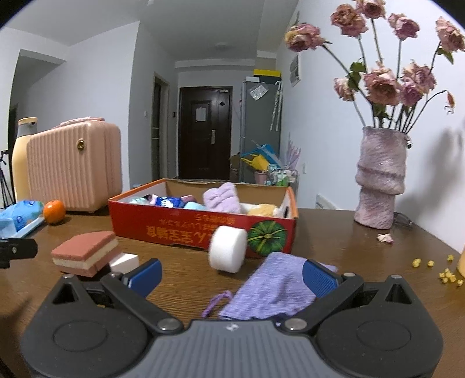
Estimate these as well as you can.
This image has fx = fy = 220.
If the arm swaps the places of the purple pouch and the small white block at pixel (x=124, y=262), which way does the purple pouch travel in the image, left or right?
left
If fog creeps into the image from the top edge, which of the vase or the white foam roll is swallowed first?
the vase
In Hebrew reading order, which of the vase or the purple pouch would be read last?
the purple pouch
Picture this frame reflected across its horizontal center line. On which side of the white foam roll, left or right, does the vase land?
right
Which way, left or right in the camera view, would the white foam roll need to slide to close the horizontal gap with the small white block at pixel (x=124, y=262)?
left
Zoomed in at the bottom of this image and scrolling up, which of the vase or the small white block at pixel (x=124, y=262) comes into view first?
the small white block
